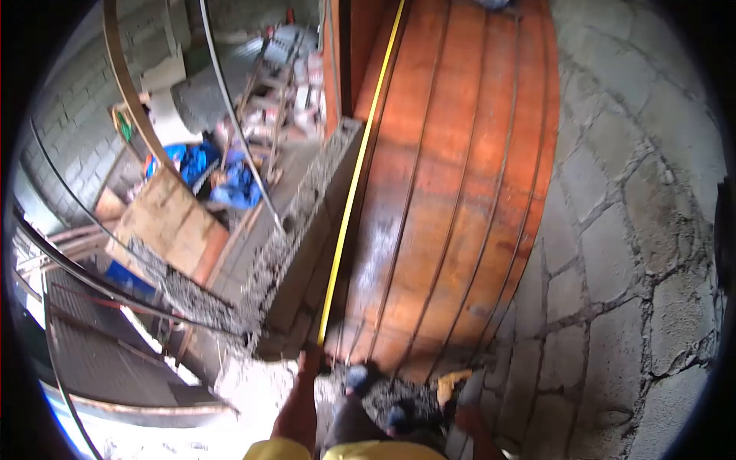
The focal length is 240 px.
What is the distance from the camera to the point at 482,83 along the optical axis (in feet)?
2.604

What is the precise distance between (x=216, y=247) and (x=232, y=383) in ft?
4.724

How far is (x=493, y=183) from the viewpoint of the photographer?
34.36 inches

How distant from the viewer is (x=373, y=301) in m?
1.113

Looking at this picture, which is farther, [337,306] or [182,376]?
[182,376]

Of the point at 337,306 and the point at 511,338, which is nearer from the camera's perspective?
the point at 511,338

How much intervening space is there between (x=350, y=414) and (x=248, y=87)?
4.265 metres

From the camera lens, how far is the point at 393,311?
1.088 meters

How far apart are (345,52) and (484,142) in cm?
65.9

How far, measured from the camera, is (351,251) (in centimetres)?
109.4

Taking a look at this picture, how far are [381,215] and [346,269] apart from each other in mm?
313

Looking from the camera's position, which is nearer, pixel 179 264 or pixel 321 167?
pixel 321 167

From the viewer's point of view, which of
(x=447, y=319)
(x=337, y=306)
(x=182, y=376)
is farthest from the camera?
(x=182, y=376)

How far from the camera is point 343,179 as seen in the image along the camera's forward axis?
799 mm

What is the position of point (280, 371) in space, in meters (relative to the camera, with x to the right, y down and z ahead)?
(-0.702, 1.014, 1.474)

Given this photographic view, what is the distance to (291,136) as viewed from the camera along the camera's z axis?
3376 mm

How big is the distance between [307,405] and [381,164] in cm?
91.9

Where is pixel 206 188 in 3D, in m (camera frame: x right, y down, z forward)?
(-2.105, -0.621, 2.403)

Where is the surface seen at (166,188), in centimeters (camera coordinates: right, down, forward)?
(-194.4, -45.5, 155.3)

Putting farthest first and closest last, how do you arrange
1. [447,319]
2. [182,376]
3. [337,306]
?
[182,376]
[337,306]
[447,319]

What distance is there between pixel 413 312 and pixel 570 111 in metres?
1.193

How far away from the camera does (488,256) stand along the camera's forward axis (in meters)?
0.940

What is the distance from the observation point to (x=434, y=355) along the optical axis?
3.635ft
